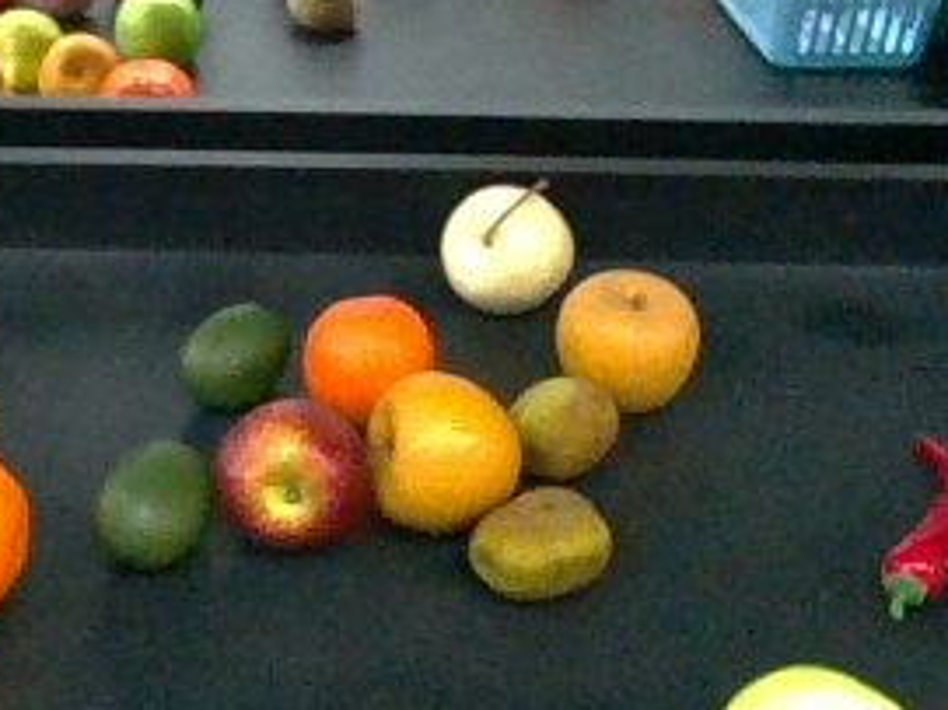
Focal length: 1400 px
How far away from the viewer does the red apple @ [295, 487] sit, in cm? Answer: Looks like 71.4 centimeters.
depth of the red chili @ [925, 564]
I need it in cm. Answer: 70.3 centimeters, roughly.
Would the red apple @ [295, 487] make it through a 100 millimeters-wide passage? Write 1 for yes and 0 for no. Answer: 1
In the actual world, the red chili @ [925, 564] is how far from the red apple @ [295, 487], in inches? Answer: Estimated: 12.7 inches.
